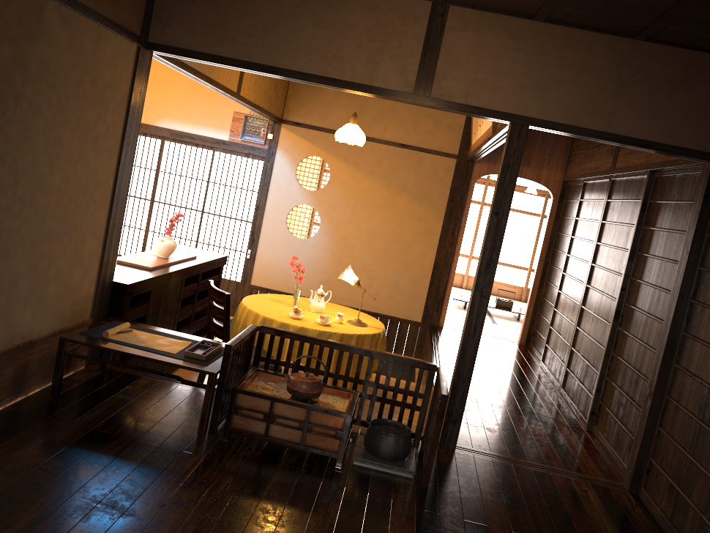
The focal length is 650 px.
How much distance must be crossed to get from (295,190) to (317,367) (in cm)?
418

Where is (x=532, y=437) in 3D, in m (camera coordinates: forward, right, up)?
(4.53, 1.23, -1.18)

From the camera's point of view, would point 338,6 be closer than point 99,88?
No

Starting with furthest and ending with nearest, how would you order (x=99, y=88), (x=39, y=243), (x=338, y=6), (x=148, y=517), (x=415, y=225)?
(x=415, y=225), (x=338, y=6), (x=99, y=88), (x=39, y=243), (x=148, y=517)

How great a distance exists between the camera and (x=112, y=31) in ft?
11.6

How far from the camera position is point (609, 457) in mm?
4453

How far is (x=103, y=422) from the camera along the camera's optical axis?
3.38 meters

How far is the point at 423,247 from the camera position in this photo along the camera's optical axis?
7.77 metres

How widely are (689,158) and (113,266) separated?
3.57 metres

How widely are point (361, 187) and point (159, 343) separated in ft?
14.5

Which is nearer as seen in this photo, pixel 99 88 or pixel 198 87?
pixel 99 88

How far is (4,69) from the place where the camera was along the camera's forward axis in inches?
108

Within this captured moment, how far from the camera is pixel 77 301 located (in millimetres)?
3835

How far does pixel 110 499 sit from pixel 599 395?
359 centimetres

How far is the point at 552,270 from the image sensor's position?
745 cm

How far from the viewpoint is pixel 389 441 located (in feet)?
11.5

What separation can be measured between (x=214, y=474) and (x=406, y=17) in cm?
271

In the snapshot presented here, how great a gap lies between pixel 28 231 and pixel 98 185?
0.66 m

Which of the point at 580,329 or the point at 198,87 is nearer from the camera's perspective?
the point at 580,329

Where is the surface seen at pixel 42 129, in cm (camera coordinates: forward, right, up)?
(311, -150, 65)

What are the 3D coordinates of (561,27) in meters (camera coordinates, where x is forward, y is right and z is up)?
(3.68, 1.19, 1.38)

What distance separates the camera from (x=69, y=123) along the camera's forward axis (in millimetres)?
3327

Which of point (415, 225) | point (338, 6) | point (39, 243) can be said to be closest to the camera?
point (39, 243)
